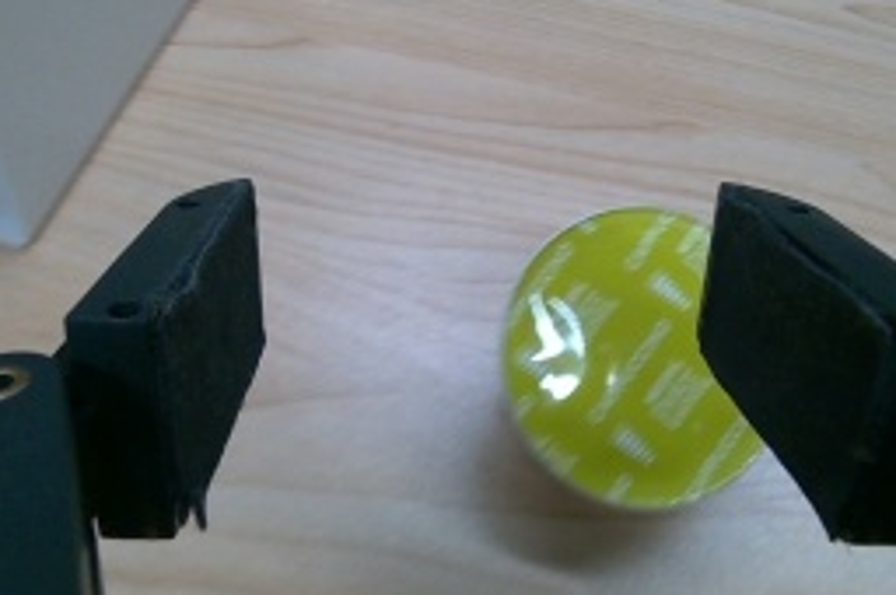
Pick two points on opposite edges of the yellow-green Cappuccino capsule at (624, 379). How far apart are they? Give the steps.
Real size ≈ 5.4 cm
Edges: (586, 221), (657, 510)
Size in pixels = √((657 − 586)² + (510 − 221)²) = 298 px
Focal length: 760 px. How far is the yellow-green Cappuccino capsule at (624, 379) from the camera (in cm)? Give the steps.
Distance = focal length × real size ÷ size in pixels = 760 × 5.4 ÷ 298 = 13.8 cm
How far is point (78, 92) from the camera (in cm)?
19.5
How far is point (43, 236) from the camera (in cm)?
19.2
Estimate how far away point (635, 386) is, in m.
0.134
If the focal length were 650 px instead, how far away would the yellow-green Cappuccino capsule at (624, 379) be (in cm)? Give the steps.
Distance = focal length × real size ÷ size in pixels = 650 × 5.4 ÷ 298 = 11.8 cm
